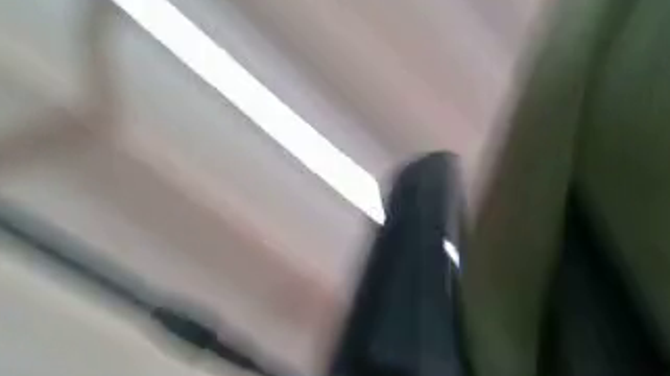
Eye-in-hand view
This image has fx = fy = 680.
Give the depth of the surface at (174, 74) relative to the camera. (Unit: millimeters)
597

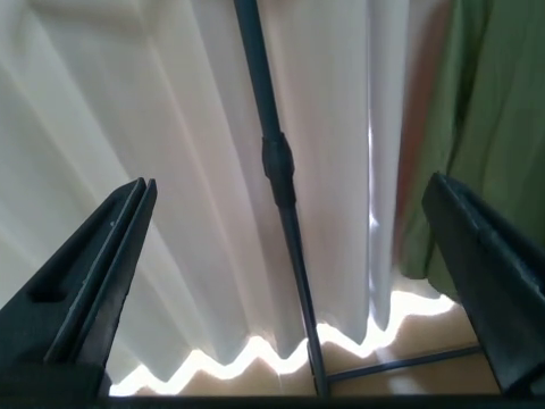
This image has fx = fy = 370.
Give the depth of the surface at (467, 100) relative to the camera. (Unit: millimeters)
506

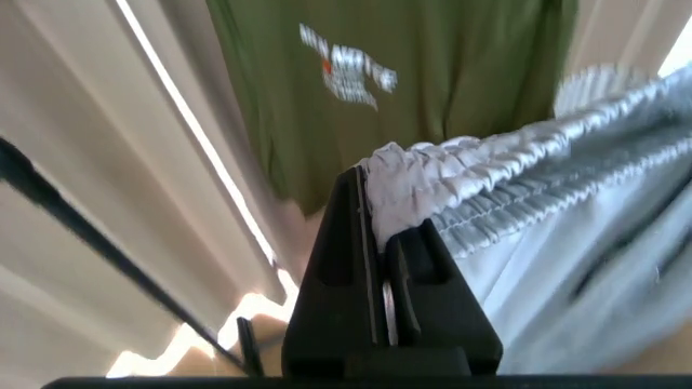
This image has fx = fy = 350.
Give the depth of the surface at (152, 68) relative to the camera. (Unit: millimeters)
479

